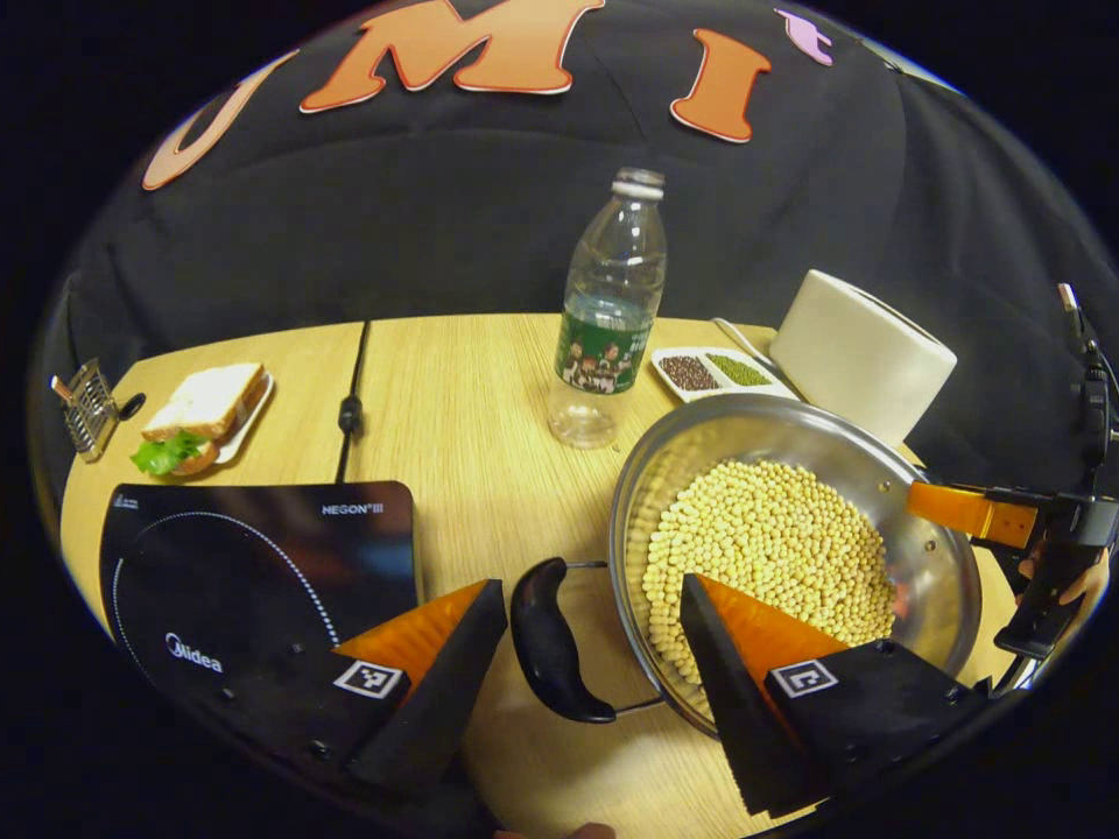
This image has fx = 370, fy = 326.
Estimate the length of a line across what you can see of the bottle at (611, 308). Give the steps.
Actual size: about 5.9 cm
Edge pixels: (565, 297), (652, 319)
Size in pixels = sqrt((652 - 565)^2 + (319 - 297)^2) = 90 px
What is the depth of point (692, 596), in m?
0.125
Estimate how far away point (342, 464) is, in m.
0.211
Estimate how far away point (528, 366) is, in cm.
38.8
